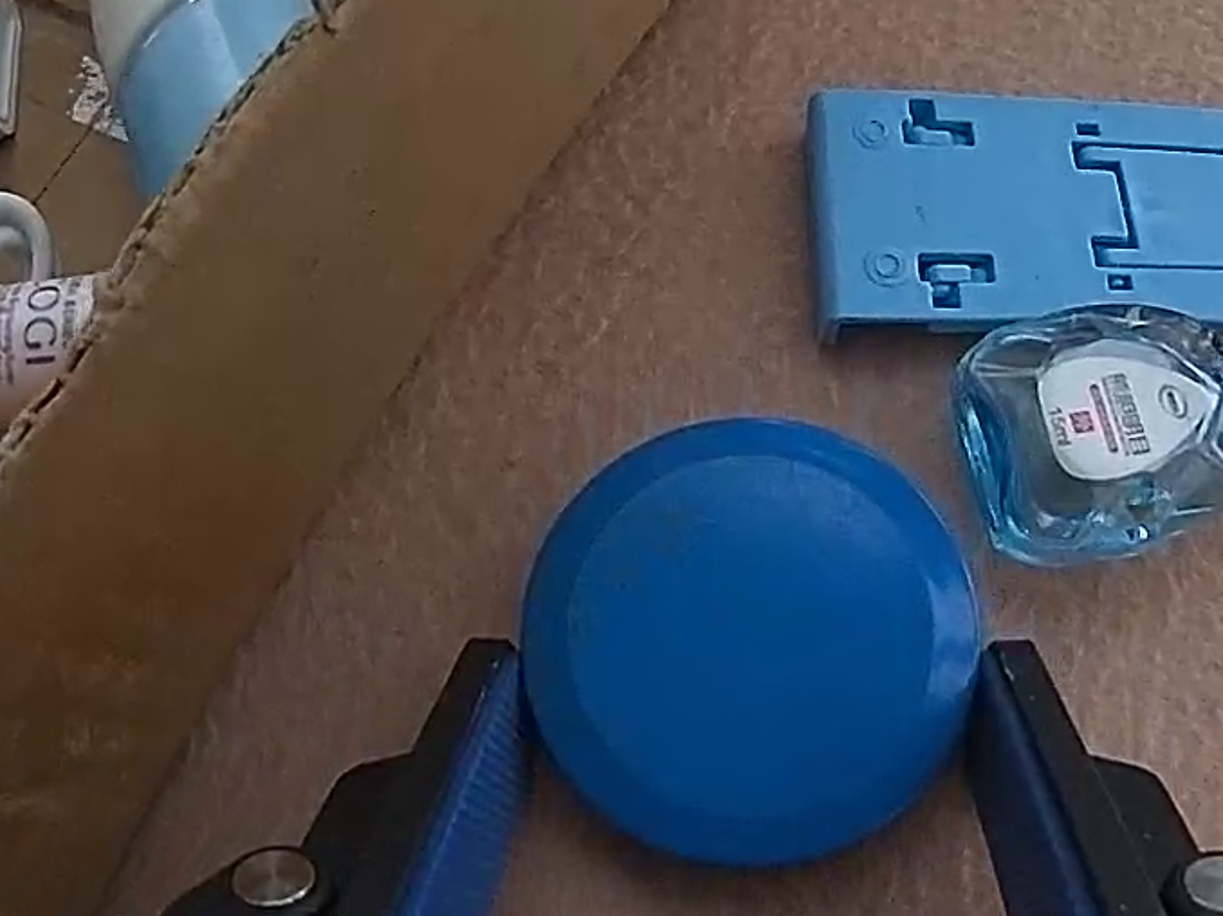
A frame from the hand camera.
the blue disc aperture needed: 5 centimeters
